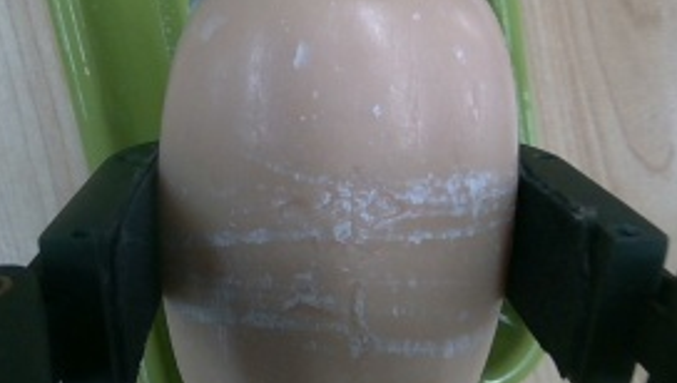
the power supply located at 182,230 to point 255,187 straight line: Not visible
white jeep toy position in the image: Not in view
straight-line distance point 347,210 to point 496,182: 2.4 cm
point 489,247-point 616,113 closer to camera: Point 489,247
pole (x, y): Not visible
